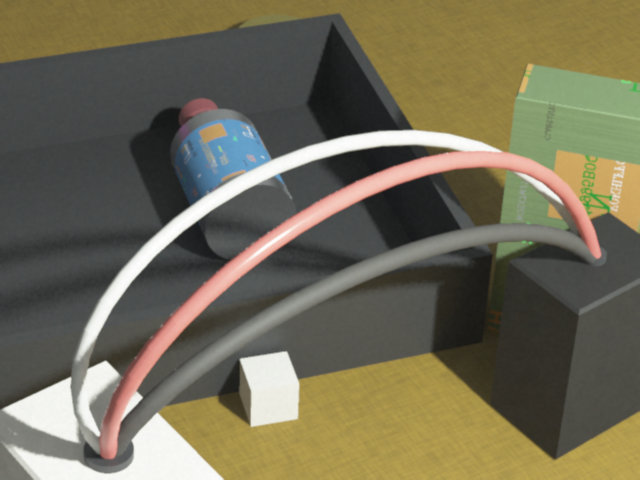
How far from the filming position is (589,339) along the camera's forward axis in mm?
1097

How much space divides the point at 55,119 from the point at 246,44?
5.96 inches

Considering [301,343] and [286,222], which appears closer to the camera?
[286,222]

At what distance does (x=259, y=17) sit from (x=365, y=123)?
188 mm

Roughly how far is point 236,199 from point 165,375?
14.9 centimetres

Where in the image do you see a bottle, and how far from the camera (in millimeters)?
[218, 160], 1272 millimeters

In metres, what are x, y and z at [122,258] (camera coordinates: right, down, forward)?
(-0.136, 0.013, 1.284)

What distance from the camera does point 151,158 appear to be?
1376 millimetres

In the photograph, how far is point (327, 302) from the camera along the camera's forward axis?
1166mm

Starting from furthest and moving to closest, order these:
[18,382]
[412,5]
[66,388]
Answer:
[412,5] → [18,382] → [66,388]

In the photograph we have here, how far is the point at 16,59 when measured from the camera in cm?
147.8

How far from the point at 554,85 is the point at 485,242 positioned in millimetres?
163

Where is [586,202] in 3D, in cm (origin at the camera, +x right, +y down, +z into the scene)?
(16.6, -2.3, 115.9)

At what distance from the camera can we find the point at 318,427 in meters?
1.166

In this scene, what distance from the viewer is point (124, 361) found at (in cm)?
114.1

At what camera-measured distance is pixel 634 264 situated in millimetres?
1110

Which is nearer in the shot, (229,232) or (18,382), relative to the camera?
(18,382)

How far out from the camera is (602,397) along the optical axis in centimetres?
114.4
